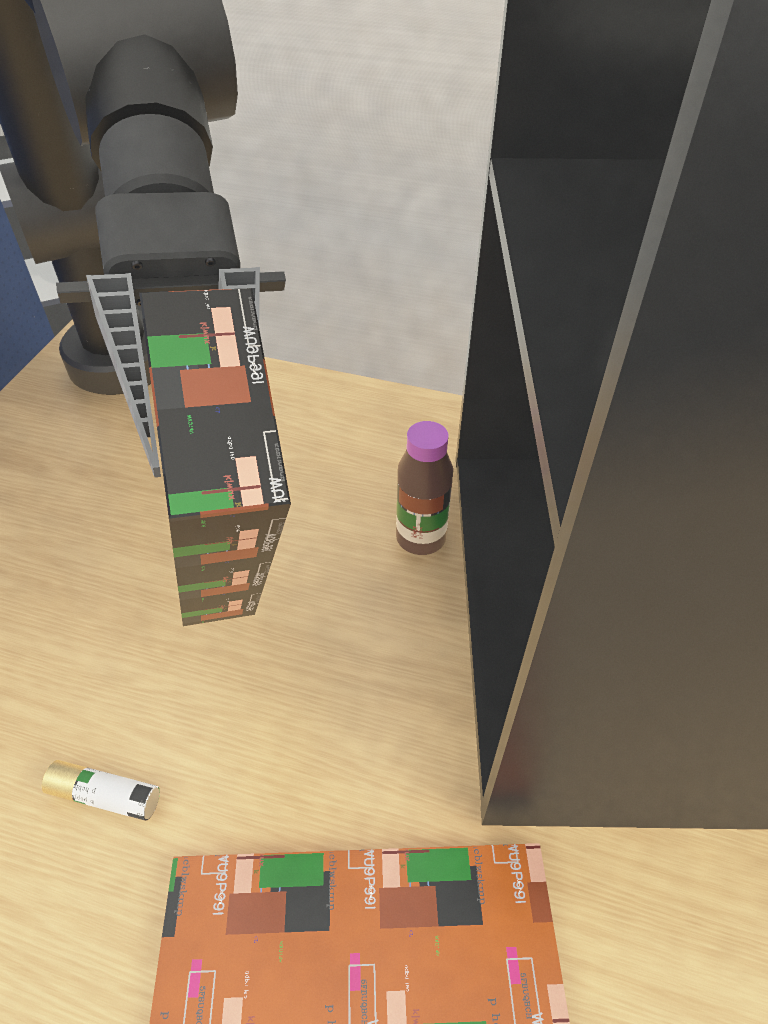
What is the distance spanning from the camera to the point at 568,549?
255 millimetres

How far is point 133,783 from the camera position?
464mm

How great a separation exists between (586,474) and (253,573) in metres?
0.157

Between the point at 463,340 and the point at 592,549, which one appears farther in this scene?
the point at 463,340

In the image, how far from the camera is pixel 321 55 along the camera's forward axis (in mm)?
852

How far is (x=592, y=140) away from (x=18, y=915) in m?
0.578

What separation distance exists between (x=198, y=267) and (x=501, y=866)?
0.372 metres

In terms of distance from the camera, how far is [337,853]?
440 millimetres

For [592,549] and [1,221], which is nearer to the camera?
[592,549]

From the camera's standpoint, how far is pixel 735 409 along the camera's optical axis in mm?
207

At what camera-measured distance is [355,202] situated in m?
0.972

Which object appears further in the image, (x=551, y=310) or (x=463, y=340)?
(x=463, y=340)

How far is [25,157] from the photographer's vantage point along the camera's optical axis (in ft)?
1.841

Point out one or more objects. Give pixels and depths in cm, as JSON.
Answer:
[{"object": "battery", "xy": [101, 789], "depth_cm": 45.9}, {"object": "bottle", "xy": [424, 489], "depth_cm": 54.8}]

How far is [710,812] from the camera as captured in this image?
0.444 meters

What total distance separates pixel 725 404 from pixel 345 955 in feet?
1.172

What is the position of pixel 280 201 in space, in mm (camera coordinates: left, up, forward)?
(140, 421, 1003)

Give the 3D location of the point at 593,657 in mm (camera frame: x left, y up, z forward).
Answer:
(-88, -61, 309)
